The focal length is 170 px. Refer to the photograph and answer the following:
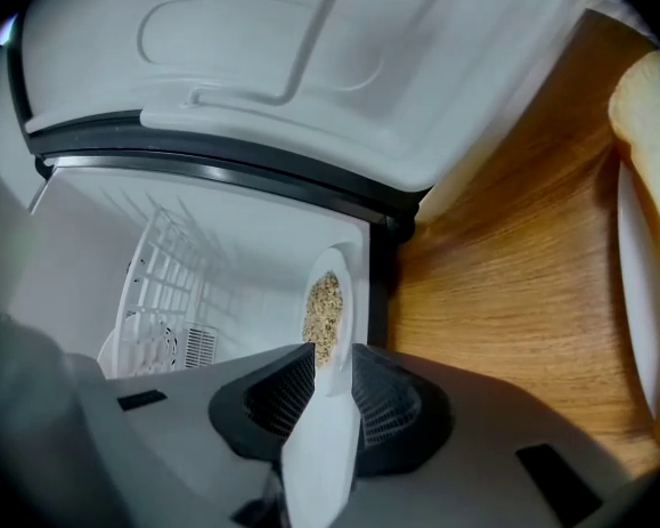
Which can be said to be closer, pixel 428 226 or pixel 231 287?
pixel 428 226

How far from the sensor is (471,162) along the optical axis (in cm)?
10.8

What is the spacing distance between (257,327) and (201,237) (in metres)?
0.178

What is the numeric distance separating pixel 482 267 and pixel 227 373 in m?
0.161

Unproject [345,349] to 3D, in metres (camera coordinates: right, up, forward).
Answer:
(0.013, -0.069, 0.130)

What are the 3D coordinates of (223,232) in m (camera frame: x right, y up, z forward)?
(-0.121, 0.036, 0.177)

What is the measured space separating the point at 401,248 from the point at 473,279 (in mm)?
88

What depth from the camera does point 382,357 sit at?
0.087 m

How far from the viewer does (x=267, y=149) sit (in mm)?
87

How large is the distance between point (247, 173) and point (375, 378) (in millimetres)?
150

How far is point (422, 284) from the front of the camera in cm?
14.6

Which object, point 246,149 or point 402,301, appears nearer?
point 246,149

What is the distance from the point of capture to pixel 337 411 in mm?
129

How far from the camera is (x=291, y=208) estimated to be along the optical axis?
14.1 cm

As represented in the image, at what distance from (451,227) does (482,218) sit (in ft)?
0.090

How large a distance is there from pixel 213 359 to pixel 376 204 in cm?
33.8

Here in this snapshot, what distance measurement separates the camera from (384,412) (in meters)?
0.068

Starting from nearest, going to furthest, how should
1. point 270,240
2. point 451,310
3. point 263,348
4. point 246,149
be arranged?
1. point 246,149
2. point 451,310
3. point 270,240
4. point 263,348

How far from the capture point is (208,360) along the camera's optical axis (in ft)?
0.781

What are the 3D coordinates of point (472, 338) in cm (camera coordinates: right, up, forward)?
(9.7, -5.1, 9.2)

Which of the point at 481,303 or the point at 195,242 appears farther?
the point at 195,242

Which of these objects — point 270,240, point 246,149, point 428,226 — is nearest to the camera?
point 246,149

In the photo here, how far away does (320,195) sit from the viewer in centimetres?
13.3
